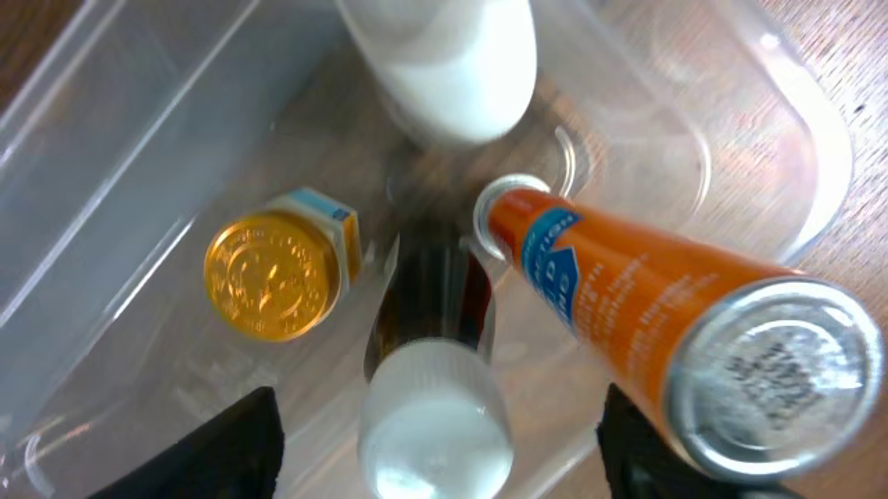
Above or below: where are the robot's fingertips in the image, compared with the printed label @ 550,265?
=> In the image, the robot's fingertips are below the printed label @ 550,265.
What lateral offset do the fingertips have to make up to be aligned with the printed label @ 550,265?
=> My estimate is 0.024 m to the right.
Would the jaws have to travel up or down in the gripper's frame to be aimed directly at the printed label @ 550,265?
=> Move the gripper up.
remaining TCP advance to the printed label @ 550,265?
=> I'd say 0.016 m.
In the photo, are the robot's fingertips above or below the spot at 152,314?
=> In the photo, the robot's fingertips are below the spot at 152,314.
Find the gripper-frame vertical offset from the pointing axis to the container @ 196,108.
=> Shift 0.045 m up.
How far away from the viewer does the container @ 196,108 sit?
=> 0.177 m, roughly.
